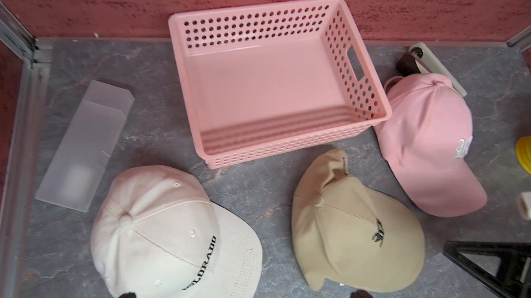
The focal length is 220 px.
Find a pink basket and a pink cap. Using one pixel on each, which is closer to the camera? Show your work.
Pink basket: at (277, 93), depth ≈ 45.4 cm
Pink cap: at (425, 136), depth ≈ 38.0 cm
Comparison: 38.0 < 45.4
Answer: pink cap
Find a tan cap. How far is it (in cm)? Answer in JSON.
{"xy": [358, 235], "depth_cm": 31.3}
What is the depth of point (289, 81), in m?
0.463
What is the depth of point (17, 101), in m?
0.440
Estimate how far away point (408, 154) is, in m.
0.413
